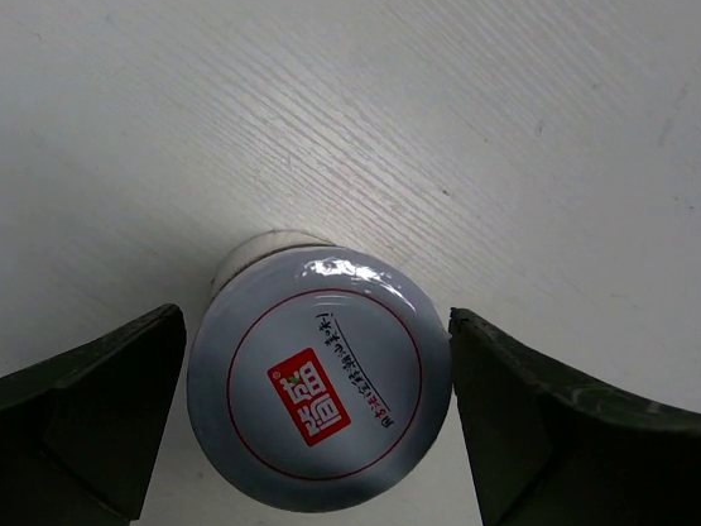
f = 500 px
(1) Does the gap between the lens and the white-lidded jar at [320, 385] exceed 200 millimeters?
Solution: no
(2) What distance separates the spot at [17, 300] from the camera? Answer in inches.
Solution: approximately 7.0 inches
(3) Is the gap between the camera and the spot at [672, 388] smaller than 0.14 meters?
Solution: no
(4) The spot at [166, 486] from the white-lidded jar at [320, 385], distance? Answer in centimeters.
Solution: approximately 12.9 centimeters
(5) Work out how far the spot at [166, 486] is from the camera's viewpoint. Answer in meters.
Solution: approximately 0.198 meters
